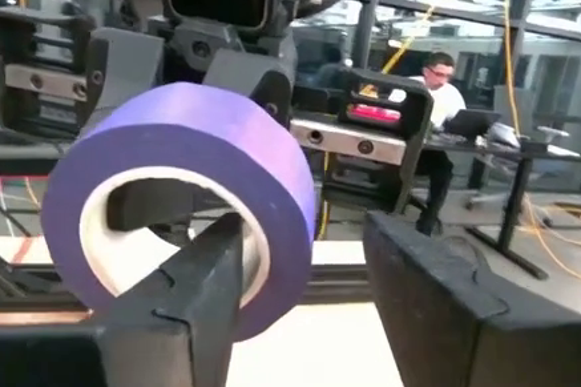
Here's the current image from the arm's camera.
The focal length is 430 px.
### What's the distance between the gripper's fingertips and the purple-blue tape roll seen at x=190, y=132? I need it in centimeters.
~4.3 cm

